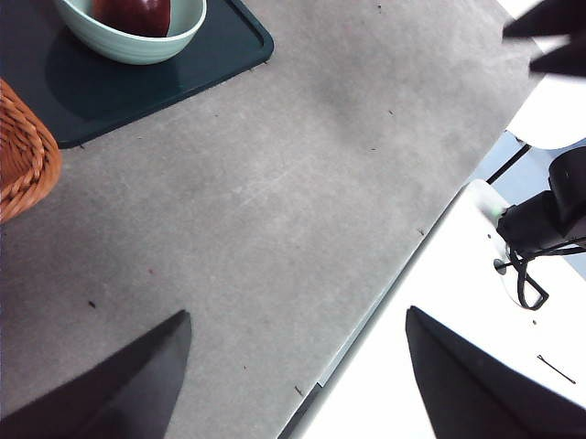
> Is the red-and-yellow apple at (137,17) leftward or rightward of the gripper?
Left
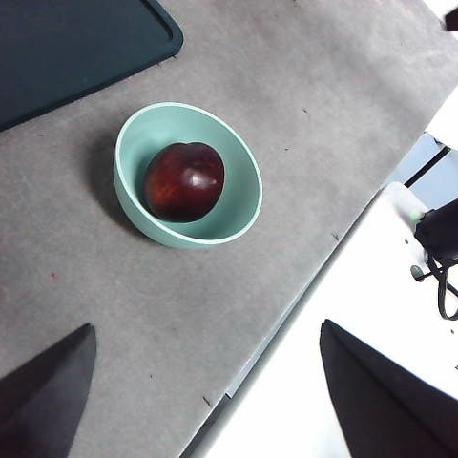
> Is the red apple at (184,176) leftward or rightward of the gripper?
Left
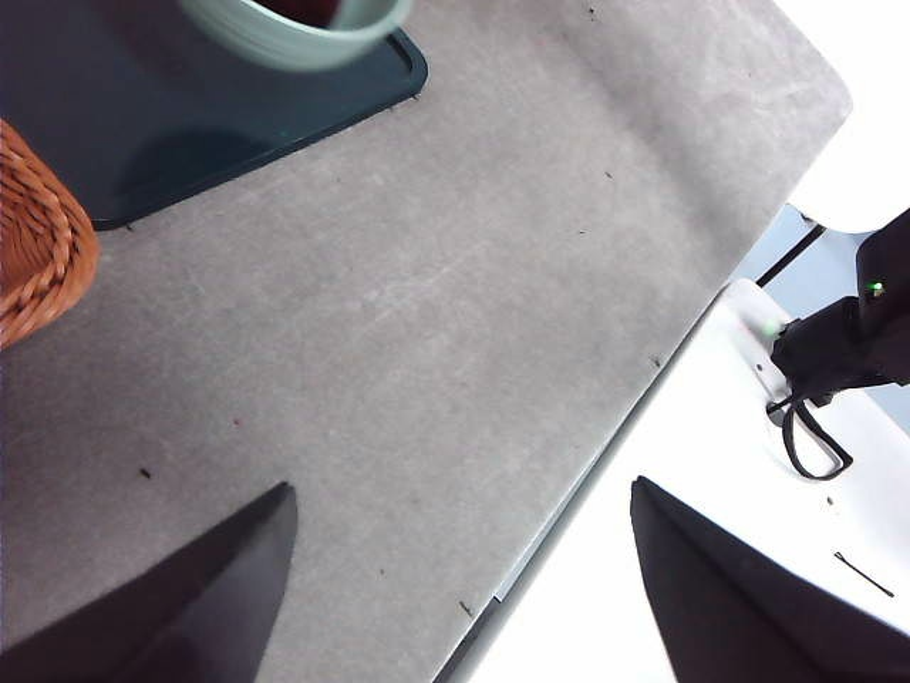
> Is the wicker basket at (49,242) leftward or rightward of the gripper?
Left
